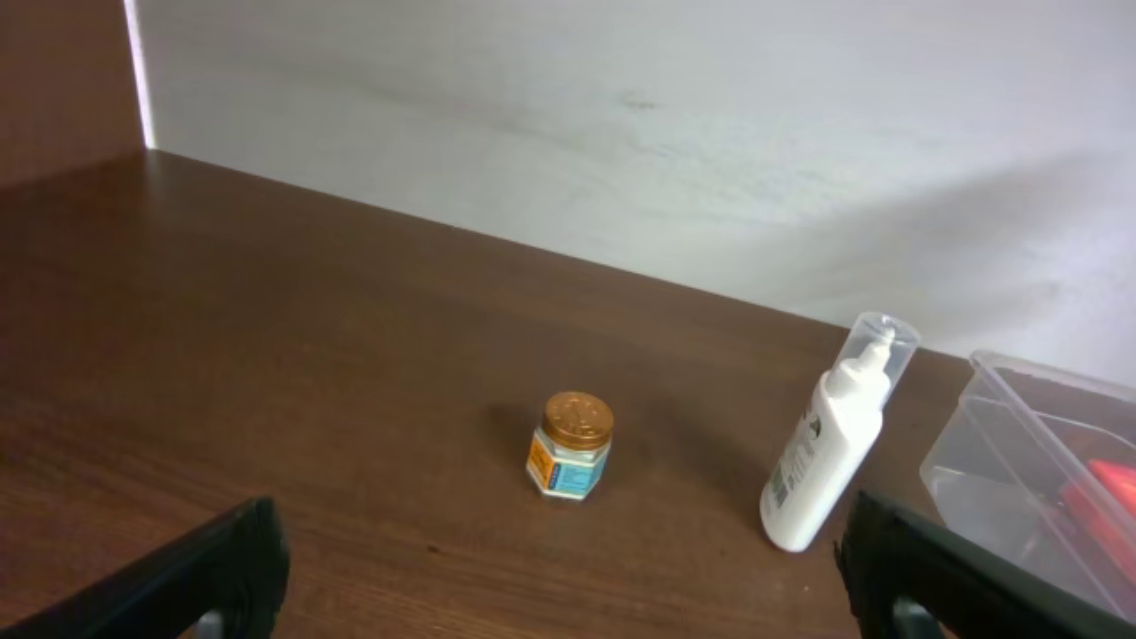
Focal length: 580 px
Length of the small gold-lidded jar at pixel 570,449? A rough figure will do. Write numbers in words.
Six centimetres.
How wide does the small gold-lidded jar at pixel 570,449 measure? A rough figure will do. Write numbers in words.
Four centimetres.
Estimate the real-world distance between the small gold-lidded jar at pixel 570,449 and the white bottle at pixel 838,428. A rough figure will do. Write numbers in words.
Thirteen centimetres.
